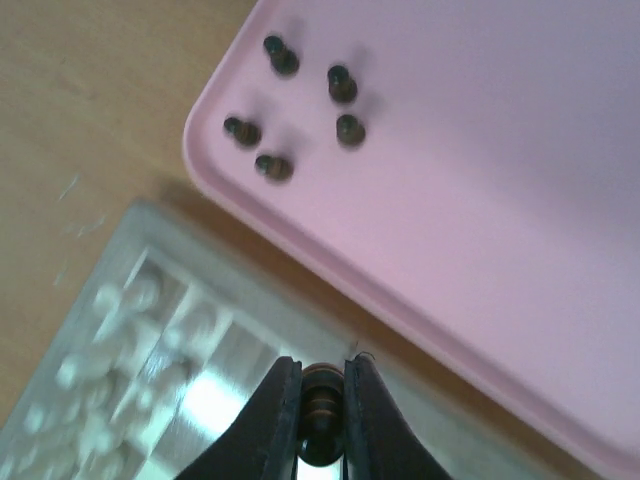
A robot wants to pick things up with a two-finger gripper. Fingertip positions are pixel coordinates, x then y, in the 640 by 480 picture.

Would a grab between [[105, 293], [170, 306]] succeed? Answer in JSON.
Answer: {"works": true}

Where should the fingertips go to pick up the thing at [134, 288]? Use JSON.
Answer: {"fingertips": [[127, 325], [152, 267]]}

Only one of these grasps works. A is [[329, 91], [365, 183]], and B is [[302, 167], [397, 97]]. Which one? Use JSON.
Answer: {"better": "B", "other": "blocked"}

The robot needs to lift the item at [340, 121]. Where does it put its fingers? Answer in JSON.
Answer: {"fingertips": [[316, 164], [386, 105]]}

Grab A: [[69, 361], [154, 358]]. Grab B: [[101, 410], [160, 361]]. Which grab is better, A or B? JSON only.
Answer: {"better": "A", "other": "slips"}

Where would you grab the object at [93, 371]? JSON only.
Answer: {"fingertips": [[108, 316], [115, 390]]}

